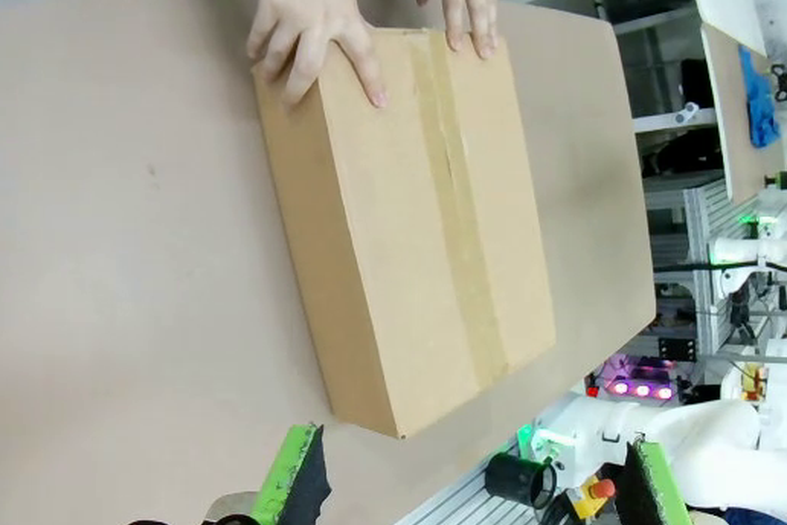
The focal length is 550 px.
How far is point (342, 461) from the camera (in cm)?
55.8
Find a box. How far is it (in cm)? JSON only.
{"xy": [407, 196], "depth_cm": 47.1}
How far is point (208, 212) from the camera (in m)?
0.451
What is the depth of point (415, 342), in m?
0.482
